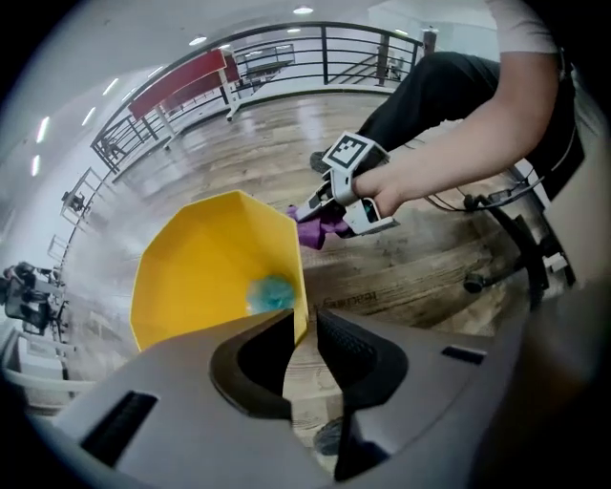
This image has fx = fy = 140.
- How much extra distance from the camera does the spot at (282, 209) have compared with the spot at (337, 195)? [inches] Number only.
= 12.4
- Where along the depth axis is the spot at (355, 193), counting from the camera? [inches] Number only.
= 8.0
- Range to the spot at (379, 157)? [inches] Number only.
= 7.8
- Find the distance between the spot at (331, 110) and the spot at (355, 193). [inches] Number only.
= 56.2
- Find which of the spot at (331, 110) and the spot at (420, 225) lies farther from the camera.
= spot at (331, 110)
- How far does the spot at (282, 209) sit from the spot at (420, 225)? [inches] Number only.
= 20.2
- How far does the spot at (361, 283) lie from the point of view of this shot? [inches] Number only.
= 14.8
